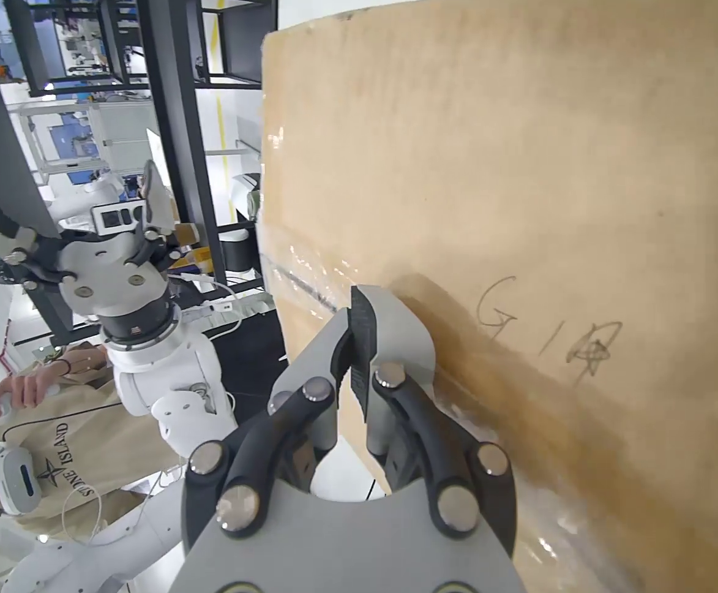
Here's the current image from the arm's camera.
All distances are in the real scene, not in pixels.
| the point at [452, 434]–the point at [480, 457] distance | 0.8cm. |
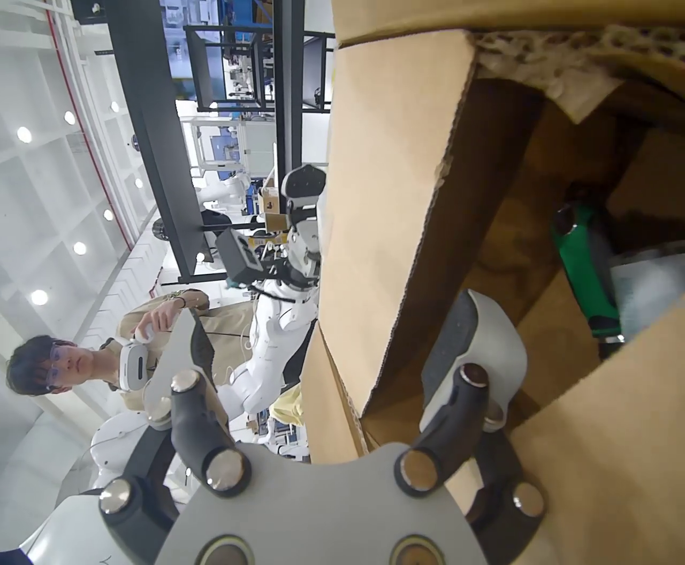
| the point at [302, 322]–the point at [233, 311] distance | 59.7cm. |
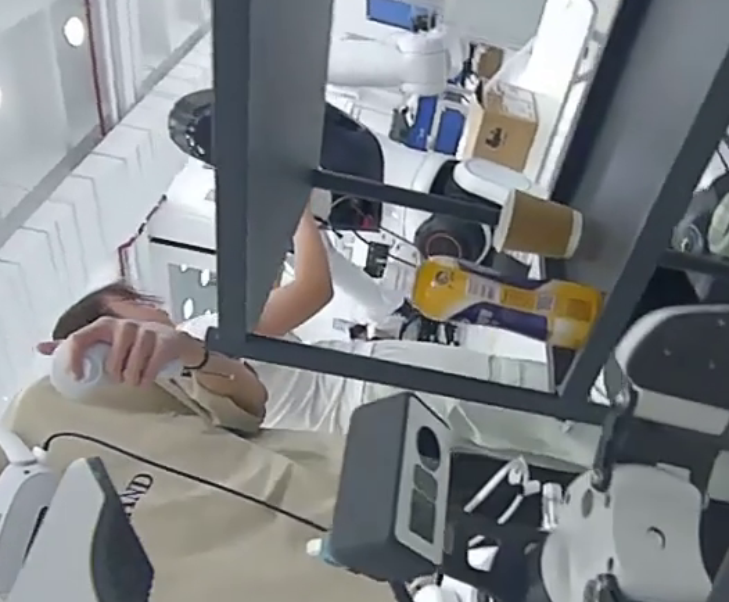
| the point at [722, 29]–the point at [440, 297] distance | 32.5cm. |
